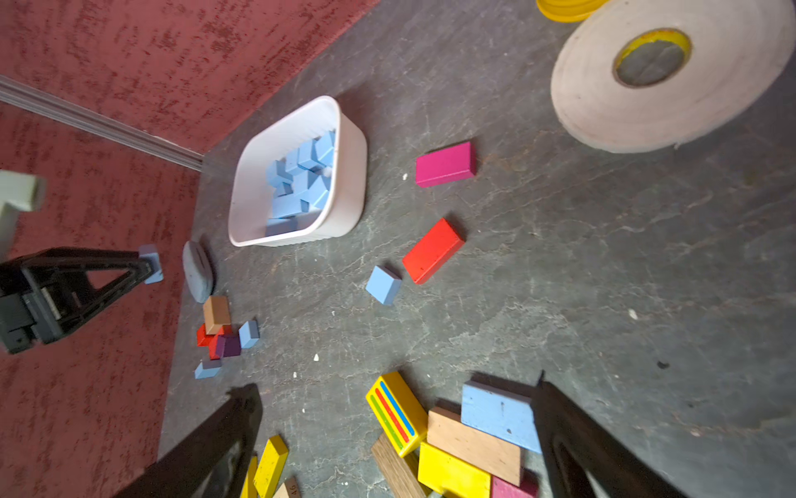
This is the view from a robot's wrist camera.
Aligning the TCP with the plain wood block at 473,444 requires a shift to the right.
Along the tool axis, the plain wood block at 473,444 sits beyond the tool tip by 2.6 in.
